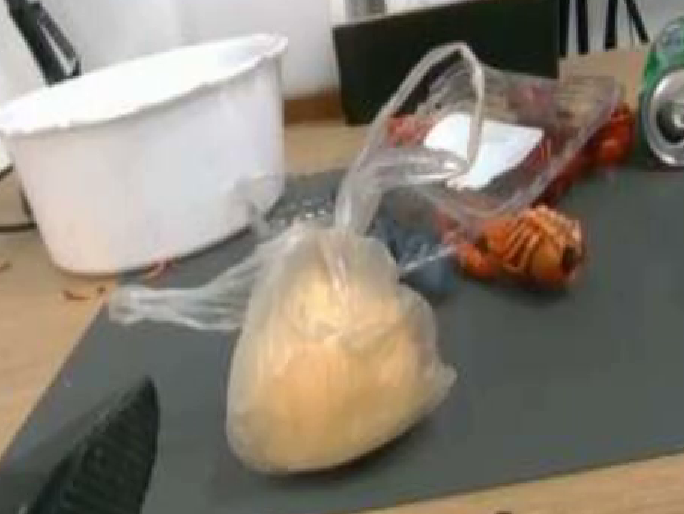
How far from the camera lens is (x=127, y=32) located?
2.856 feet

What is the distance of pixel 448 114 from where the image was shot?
55.0 centimetres

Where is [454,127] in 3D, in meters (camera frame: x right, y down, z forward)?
(0.082, -0.070, 0.531)

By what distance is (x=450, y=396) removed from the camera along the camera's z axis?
323 mm

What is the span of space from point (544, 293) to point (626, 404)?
98 mm

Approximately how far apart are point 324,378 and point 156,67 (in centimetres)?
47.2

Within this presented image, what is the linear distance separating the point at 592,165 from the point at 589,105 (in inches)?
4.18

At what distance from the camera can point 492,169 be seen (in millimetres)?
458

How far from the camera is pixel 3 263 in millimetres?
621

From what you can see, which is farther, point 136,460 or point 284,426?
point 284,426

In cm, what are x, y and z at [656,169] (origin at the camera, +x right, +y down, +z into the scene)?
(22.1, -4.6, 50.1)

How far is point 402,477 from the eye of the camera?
285 millimetres

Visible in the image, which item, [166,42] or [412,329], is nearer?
[412,329]

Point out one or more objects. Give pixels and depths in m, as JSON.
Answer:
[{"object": "white bowl", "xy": [148, 147], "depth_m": 0.498}, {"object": "tan bun", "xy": [330, 354], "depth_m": 0.275}, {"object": "green can", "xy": [681, 90], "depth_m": 0.484}]

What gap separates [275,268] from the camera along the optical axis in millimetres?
304

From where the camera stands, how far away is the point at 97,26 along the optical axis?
870 millimetres

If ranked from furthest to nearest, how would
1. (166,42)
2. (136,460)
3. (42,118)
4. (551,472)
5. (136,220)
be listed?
1. (166,42)
2. (42,118)
3. (136,220)
4. (551,472)
5. (136,460)

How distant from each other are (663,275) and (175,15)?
0.641 meters
